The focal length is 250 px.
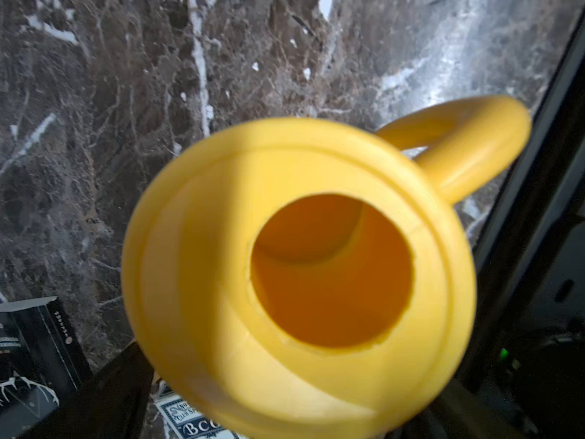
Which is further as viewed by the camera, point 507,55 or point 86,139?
point 86,139

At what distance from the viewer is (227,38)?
6.04 inches

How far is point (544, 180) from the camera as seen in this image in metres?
0.169

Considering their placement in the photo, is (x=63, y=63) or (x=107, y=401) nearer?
(x=107, y=401)

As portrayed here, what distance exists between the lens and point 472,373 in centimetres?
20.4

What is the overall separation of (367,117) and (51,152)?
0.802ft

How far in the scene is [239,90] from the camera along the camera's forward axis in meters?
0.162

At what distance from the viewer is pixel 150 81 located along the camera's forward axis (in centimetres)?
16.2

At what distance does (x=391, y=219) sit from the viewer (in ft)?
0.187

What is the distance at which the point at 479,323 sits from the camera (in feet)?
0.647

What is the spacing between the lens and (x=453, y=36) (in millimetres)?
150

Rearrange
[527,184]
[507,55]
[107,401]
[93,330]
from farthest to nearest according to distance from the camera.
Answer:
[93,330] > [527,184] > [507,55] > [107,401]

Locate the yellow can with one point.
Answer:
[304, 265]

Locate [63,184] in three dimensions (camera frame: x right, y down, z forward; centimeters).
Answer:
(-19.2, -2.8, 18.7)

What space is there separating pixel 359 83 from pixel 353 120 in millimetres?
21

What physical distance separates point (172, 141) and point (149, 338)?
149mm

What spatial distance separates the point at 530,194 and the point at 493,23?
0.100 metres

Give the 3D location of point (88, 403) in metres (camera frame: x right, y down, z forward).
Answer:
(-0.054, 0.046, 0.062)

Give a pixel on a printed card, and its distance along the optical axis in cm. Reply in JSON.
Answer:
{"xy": [190, 421], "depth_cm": 22.7}
